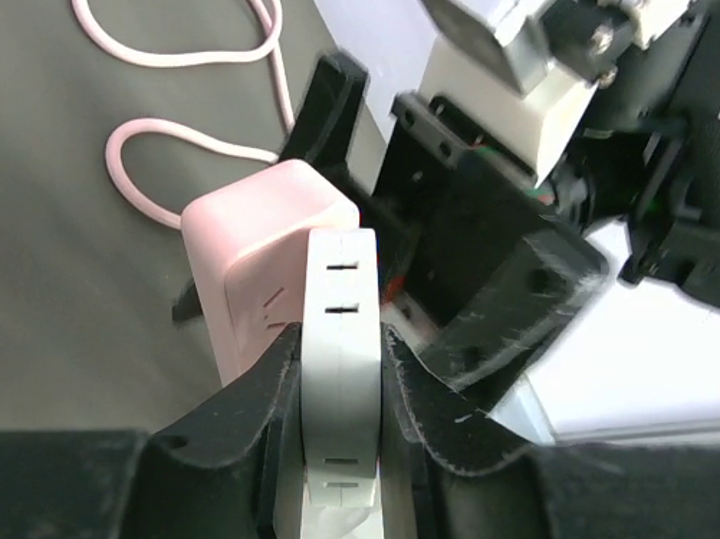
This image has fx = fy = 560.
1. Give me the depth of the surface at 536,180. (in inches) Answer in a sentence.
In this image, the depth of the surface at 536,180 is roughly 7.4 in.
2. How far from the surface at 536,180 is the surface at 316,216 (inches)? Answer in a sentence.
Measured point to point, the surface at 316,216 and the surface at 536,180 are 3.2 in apart.
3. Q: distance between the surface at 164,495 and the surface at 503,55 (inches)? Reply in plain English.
Straight-line distance, the surface at 164,495 to the surface at 503,55: 5.6 in.
